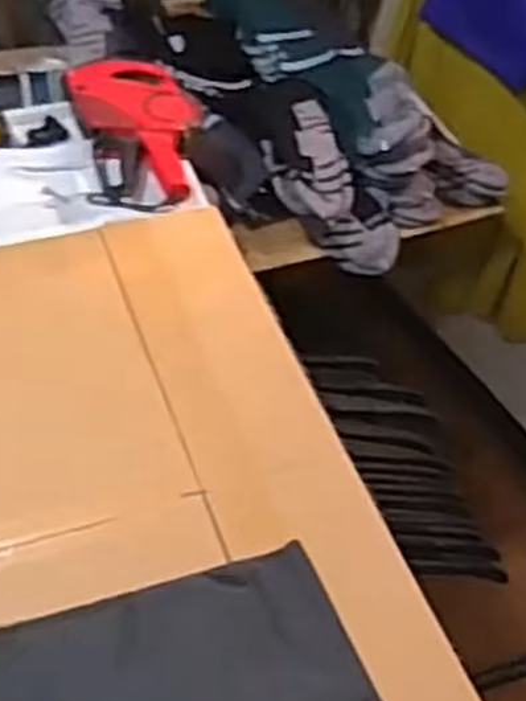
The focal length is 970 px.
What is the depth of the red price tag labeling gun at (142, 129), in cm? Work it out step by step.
Edges: (134, 60), (134, 206)
Actual span ≈ 16.2 cm
Span in pixels = 206 − 60 = 146 px
Distance = focal length × actual span ÷ span in pixels = 970 × 16.2 ÷ 146 = 107.6 cm
